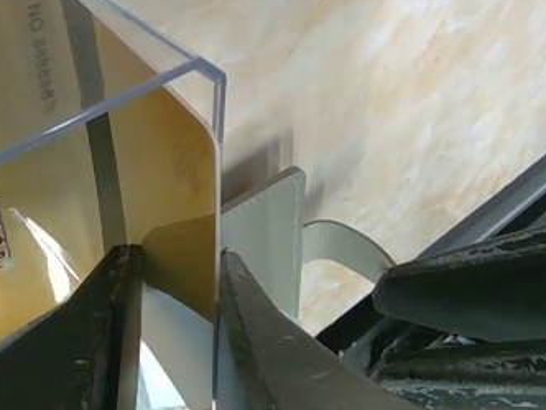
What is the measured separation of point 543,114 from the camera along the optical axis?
1.380 ft

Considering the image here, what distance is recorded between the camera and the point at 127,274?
0.126 meters

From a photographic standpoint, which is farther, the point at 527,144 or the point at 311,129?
the point at 527,144

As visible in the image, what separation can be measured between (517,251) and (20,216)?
98 millimetres

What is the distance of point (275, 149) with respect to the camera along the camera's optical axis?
24.5cm

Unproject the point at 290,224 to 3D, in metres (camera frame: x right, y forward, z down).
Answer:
(0.005, 0.253, 0.007)

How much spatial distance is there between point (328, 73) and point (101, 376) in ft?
0.542

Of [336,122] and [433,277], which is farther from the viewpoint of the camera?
[336,122]

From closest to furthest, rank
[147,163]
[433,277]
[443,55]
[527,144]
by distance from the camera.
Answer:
1. [147,163]
2. [433,277]
3. [443,55]
4. [527,144]

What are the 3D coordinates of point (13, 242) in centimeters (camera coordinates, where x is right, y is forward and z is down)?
(-5.7, 15.0, 0.8)

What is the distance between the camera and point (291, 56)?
22.2 cm

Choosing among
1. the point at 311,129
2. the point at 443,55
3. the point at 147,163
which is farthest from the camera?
the point at 443,55

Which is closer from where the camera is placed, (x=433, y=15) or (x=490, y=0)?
(x=433, y=15)

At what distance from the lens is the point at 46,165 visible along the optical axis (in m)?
0.143

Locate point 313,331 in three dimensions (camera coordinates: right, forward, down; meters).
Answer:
(0.019, 0.367, 0.063)

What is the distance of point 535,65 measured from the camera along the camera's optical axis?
36.9cm

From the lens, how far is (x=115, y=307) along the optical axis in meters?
0.114

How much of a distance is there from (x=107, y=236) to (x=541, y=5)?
0.851ft

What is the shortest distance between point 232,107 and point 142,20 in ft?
0.173

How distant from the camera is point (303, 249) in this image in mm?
279

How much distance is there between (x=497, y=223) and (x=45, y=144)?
36.5 cm

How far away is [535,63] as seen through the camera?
36.7 centimetres

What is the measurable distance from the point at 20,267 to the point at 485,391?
0.099m
